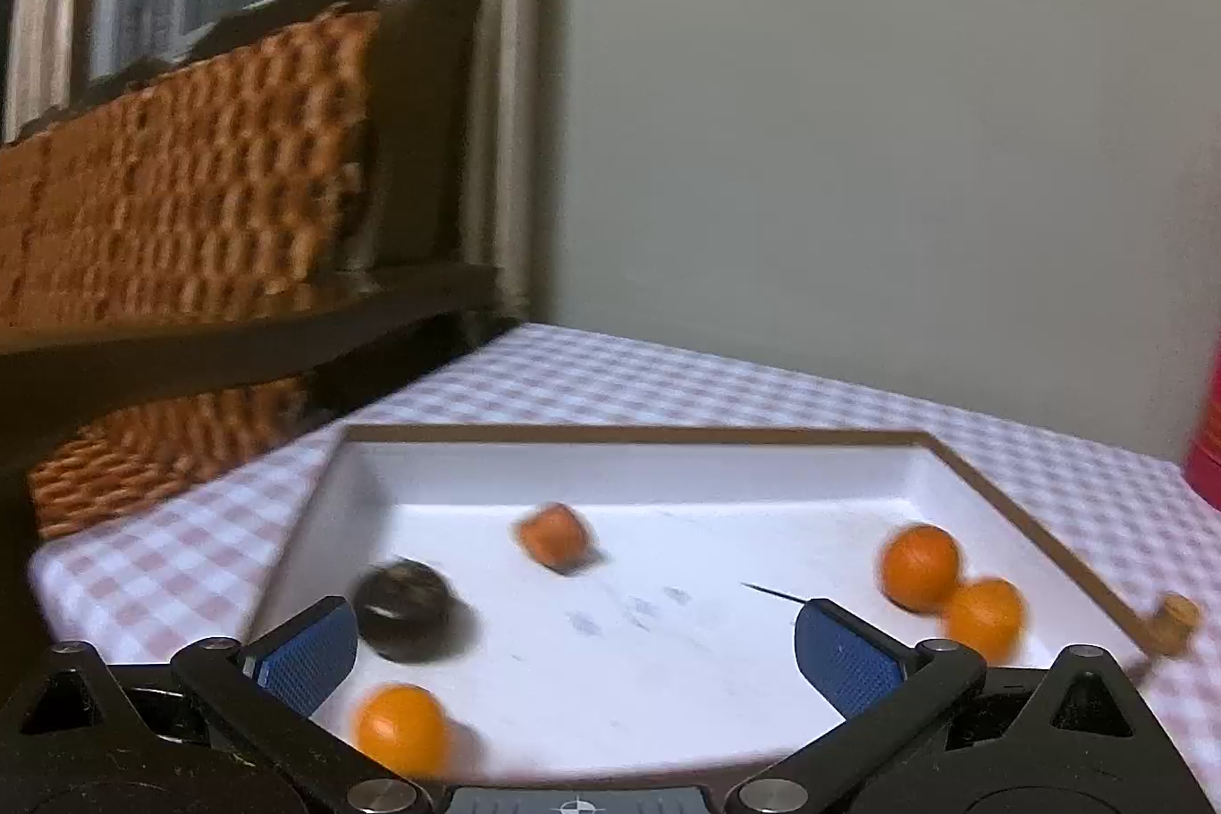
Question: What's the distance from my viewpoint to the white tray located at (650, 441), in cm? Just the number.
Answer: 34.0

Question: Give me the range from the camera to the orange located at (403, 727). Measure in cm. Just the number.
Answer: 17.6

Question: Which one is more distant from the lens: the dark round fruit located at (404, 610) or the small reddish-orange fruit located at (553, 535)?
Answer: small reddish-orange fruit

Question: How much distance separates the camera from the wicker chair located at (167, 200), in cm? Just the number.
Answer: 68.9

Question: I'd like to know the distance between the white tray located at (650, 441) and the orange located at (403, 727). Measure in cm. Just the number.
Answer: 20.3

